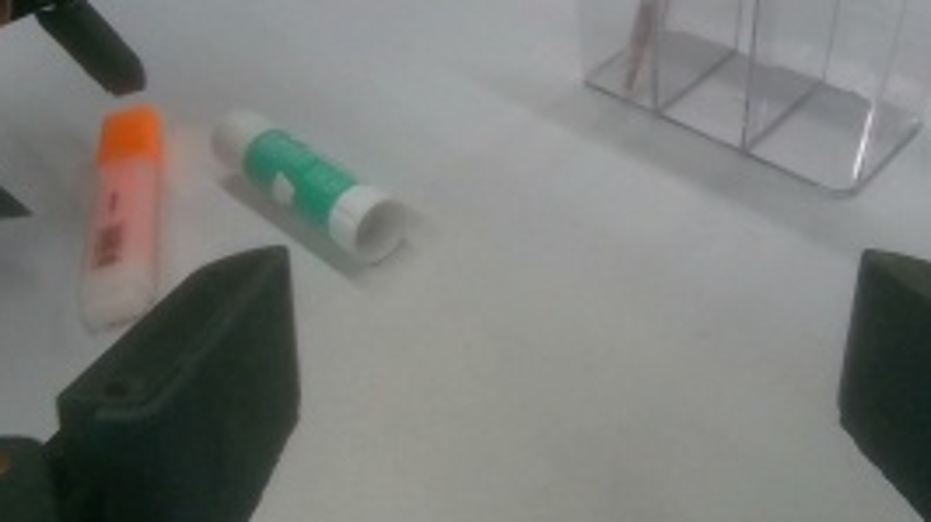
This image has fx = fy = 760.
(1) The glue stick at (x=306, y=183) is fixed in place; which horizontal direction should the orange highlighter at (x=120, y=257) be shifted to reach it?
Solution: right
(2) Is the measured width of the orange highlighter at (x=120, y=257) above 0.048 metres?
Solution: no
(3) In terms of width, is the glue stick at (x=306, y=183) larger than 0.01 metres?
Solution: yes
